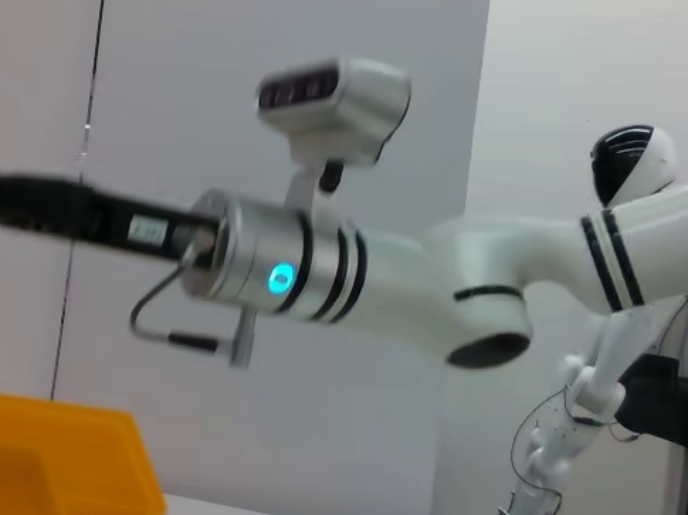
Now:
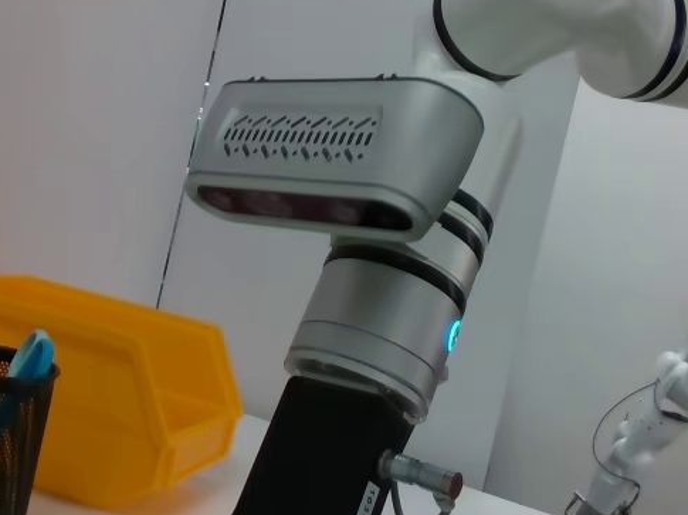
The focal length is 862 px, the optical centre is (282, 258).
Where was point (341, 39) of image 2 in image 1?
[228, 79]
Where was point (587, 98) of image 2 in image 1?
hidden
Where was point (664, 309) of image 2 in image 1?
[560, 314]
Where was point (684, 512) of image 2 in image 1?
[602, 512]
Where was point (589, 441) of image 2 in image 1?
[508, 456]
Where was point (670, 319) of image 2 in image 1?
[567, 323]
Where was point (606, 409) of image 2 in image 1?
[517, 418]
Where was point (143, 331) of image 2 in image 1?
[42, 429]
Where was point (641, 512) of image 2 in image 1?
out of view
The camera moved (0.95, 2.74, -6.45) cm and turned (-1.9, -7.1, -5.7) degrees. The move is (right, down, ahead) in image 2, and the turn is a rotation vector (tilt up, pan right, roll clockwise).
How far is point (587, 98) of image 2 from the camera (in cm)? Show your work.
Match in image 1: hidden, so can't triangulate
Depth ≈ 242.0 cm
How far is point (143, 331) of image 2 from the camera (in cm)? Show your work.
Match in image 1: (42, 429)
Lens distortion: small
Without the rotation = (42, 429) rotated by (1.9, 7.1, 5.7) degrees = (141, 377)
Shift in y = 377 - 331 = 46 px
Pixels from centre = 377 - 258 = 119 px
Depth = (focal length · move down - pixels from centre · move ahead) / shift = (862 · 2.74 - 119 · (-6.45)) / 46 = (2361.88 - (-767.55)) / 46 = 3129.43 / 46 = 68.0 cm
